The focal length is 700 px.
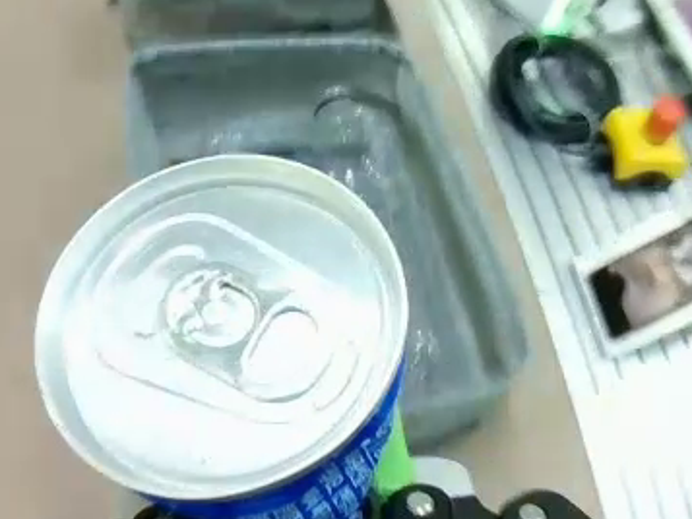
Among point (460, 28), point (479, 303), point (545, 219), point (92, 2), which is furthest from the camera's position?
point (460, 28)

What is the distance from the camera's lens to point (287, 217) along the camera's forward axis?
9.7 centimetres

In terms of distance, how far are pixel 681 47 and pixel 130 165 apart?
718mm

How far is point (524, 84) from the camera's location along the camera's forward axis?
0.783m

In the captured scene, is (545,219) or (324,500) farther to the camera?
(545,219)

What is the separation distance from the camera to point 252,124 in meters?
0.545

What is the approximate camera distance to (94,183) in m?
0.538

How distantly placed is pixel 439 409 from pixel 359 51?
28.7cm

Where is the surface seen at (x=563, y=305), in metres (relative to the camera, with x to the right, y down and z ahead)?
(0.215, 0.045, 0.674)

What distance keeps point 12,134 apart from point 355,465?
56.4 centimetres

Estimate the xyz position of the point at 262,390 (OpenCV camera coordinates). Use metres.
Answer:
(-0.010, 0.016, 0.086)

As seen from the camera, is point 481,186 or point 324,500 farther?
point 481,186

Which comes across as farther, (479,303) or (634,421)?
(634,421)

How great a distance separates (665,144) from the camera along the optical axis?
2.311 ft

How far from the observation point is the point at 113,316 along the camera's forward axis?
0.089m

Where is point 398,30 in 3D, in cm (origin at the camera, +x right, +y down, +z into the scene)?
(5.1, -20.8, 61.7)

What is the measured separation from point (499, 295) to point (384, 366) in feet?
1.162

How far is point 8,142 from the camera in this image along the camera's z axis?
0.554 m

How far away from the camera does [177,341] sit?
0.289 ft

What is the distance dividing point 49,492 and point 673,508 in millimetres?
531

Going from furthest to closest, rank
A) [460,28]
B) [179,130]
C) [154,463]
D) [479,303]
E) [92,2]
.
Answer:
[460,28] > [92,2] > [179,130] > [479,303] > [154,463]

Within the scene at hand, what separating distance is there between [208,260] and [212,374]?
16mm

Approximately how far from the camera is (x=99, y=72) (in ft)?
1.966
